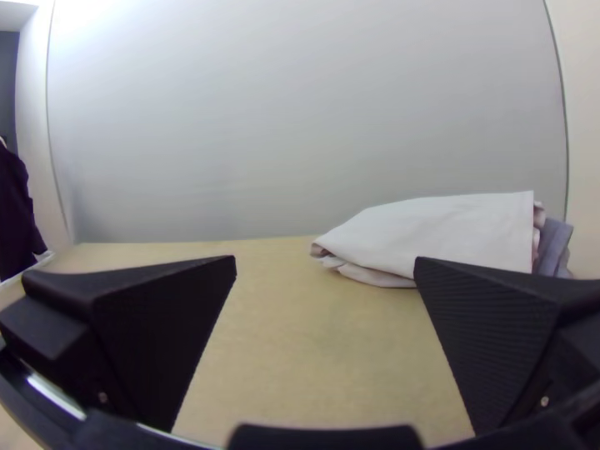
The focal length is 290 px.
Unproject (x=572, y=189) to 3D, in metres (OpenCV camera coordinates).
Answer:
(0.734, -0.068, 0.506)

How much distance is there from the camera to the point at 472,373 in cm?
6.4

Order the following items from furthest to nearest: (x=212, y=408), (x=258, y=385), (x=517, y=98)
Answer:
(x=517, y=98)
(x=258, y=385)
(x=212, y=408)

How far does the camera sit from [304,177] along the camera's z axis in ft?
2.213

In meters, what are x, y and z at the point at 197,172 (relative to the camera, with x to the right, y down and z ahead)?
(-0.283, -0.138, 0.739)

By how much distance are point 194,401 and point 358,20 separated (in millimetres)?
731

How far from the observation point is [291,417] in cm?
19.5

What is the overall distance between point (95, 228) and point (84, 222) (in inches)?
3.25

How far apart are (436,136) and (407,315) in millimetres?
452

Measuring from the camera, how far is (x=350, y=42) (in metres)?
0.543

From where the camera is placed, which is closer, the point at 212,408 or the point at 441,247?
the point at 212,408

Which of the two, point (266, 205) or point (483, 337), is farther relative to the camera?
point (266, 205)

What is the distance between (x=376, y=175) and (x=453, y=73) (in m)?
0.306

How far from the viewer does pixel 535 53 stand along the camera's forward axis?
1.399 feet

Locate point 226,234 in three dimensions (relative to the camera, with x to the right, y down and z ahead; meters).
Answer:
(-0.205, 0.029, 0.780)

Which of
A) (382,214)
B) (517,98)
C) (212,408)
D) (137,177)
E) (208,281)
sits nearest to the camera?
(208,281)

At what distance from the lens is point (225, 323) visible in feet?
1.105

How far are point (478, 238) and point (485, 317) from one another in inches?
10.00

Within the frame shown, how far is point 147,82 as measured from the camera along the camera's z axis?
684mm

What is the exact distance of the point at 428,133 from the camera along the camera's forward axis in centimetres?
57.4

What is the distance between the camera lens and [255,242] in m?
0.594

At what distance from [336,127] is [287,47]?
227 millimetres

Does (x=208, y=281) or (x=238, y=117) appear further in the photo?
(x=238, y=117)
